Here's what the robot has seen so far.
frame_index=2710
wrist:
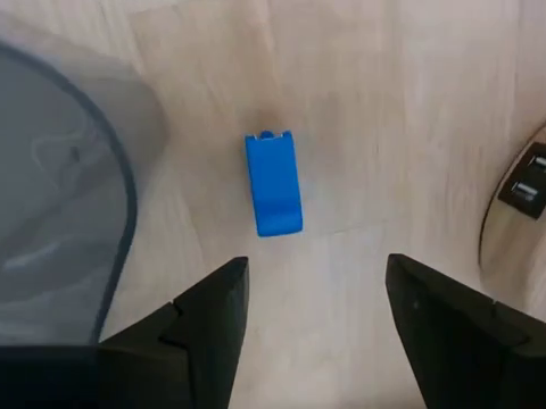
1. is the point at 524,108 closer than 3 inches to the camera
No
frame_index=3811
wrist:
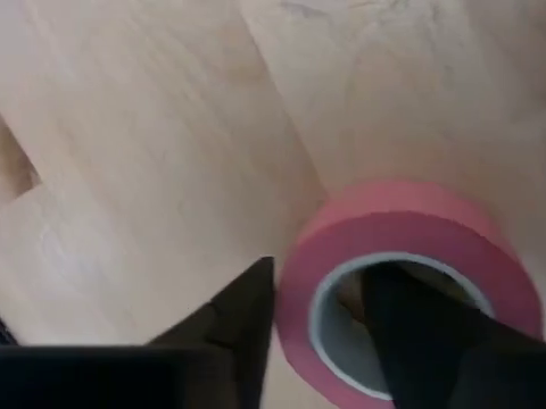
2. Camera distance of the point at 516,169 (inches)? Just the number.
3.3
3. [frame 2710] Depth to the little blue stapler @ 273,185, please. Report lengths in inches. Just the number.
5.2
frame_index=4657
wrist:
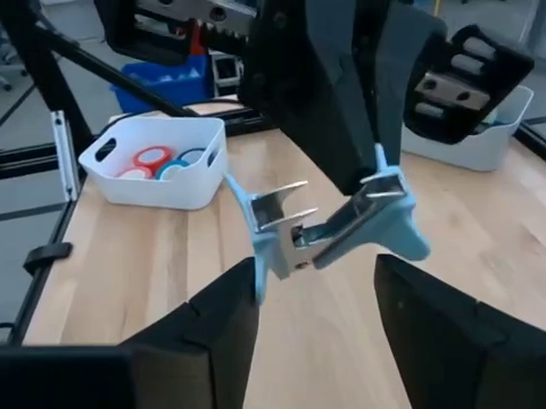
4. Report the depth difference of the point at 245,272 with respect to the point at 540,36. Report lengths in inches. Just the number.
-102.8
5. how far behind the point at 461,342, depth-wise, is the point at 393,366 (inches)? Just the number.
10.9
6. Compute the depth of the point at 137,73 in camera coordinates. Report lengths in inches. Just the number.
100.6
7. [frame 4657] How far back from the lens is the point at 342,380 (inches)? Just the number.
13.3
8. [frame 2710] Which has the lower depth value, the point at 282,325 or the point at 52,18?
point at 52,18
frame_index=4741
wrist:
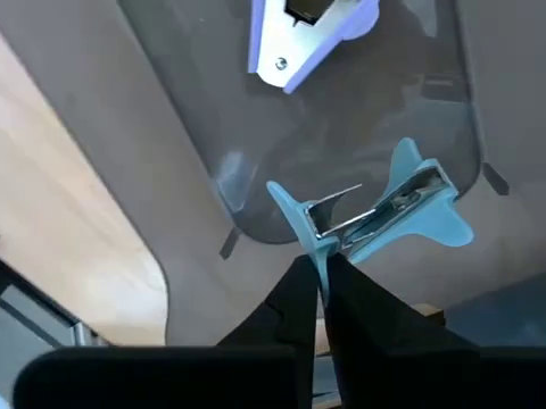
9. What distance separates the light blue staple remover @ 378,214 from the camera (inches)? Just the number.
4.4
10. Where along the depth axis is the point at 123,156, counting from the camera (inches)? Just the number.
7.5
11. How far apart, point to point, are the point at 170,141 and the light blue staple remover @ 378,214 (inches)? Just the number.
4.4
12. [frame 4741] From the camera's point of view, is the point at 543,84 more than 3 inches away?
Yes
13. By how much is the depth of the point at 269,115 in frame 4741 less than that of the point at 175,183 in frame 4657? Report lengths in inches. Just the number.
14.3
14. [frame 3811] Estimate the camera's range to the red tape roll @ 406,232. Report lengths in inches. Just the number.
2.9
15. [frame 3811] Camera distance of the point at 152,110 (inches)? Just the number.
4.3
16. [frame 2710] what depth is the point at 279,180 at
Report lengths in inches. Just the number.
5.2
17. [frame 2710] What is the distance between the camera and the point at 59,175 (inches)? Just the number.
5.6
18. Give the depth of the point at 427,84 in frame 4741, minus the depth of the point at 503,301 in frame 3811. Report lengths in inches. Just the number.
2.8
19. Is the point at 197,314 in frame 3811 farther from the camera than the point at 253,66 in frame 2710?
No
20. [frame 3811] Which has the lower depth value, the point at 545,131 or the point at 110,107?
point at 545,131
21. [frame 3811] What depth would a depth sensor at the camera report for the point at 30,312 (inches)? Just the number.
6.5
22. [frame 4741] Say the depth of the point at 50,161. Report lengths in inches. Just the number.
8.0
